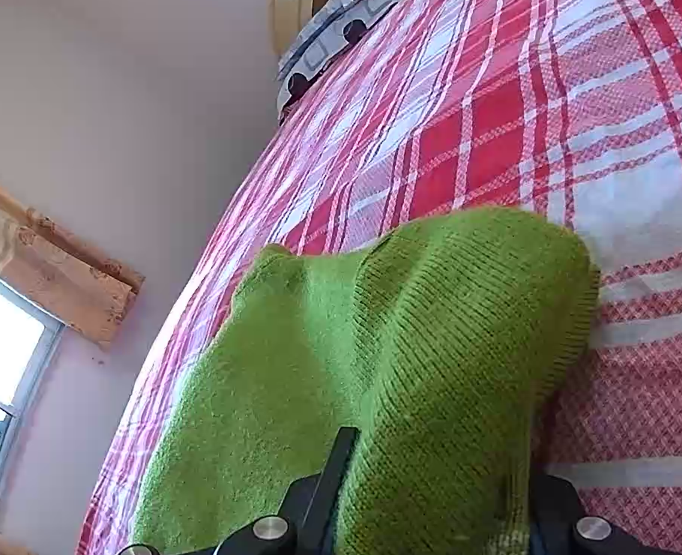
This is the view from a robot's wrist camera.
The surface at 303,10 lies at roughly 5 ft from the camera.
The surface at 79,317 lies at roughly 5 ft from the camera.
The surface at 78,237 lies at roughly 5 ft from the camera.
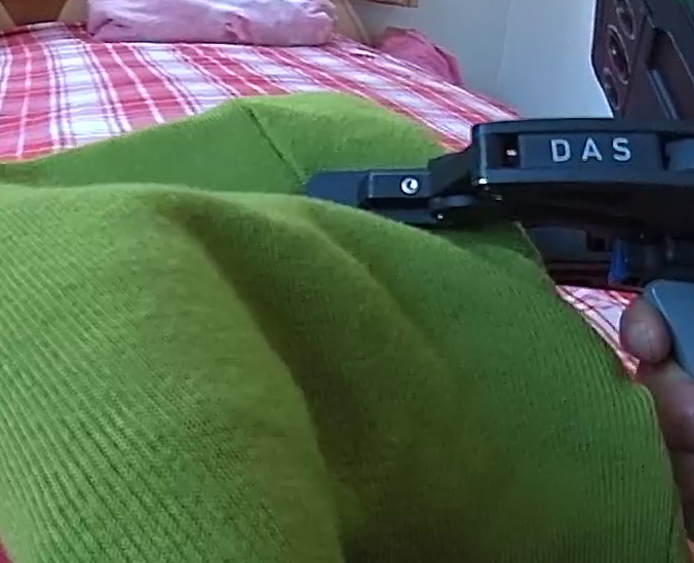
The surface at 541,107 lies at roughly 7 ft from the camera.
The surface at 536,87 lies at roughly 7 ft from the camera.
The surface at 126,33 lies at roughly 4 ft from the camera.
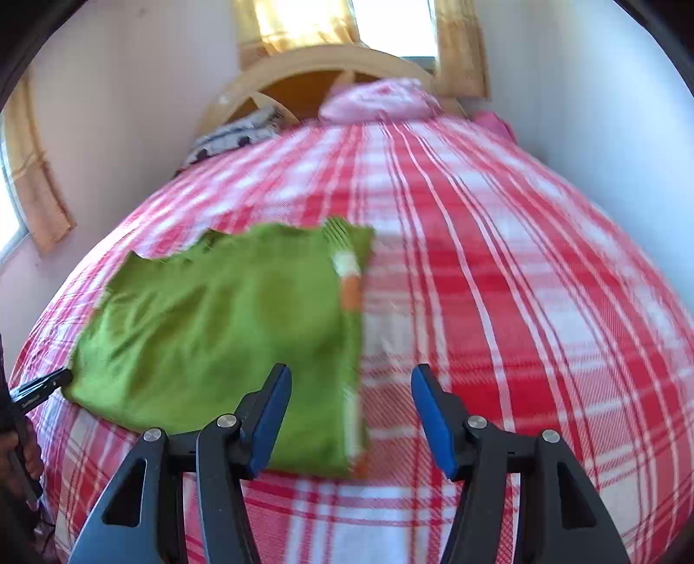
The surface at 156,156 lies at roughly 5 ft from the camera.
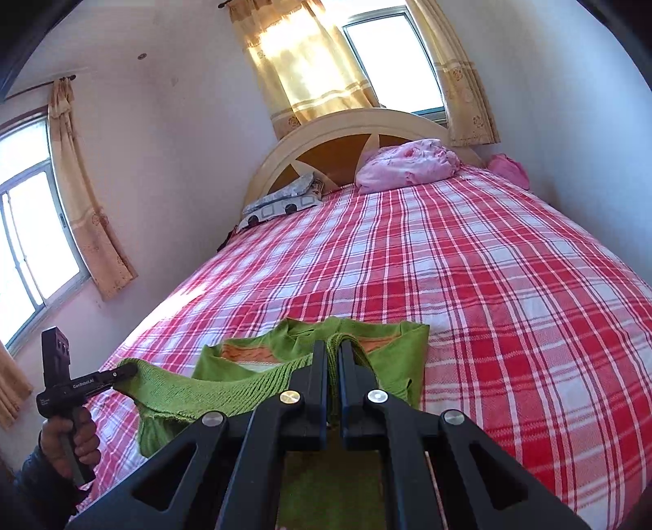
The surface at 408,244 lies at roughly 2 ft from the camera.
